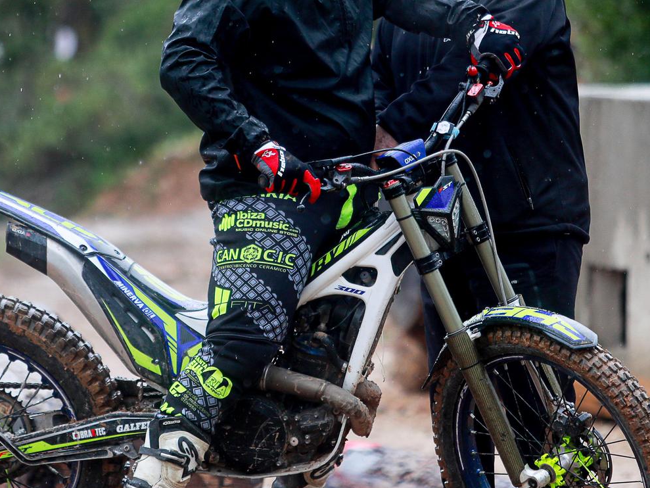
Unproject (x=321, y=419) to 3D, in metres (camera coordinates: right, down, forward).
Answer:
(-0.01, 0.48, 7.52)

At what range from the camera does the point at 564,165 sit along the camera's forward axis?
8.38 metres

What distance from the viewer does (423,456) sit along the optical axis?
11.6 metres

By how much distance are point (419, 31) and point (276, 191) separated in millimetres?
1294

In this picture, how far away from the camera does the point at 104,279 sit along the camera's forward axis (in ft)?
26.4

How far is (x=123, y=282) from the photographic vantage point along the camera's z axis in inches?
317

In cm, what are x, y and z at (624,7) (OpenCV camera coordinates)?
(218, -172, 2012)

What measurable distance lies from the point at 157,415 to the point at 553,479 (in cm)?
110

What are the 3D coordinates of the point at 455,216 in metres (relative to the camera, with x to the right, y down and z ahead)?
(0.36, -0.07, 7.57)

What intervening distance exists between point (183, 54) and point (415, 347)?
972cm

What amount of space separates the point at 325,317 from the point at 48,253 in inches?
37.0

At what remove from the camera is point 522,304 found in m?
7.77

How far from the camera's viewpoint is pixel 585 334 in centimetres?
734

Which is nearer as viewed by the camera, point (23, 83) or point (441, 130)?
point (441, 130)

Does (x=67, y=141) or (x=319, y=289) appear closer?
(x=319, y=289)

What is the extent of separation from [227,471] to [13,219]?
111cm

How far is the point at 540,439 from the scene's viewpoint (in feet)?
26.2

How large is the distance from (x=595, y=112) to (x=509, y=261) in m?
7.50

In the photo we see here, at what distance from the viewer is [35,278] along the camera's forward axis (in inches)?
1057

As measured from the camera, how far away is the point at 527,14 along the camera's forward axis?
8214mm

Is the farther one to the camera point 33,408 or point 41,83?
point 41,83
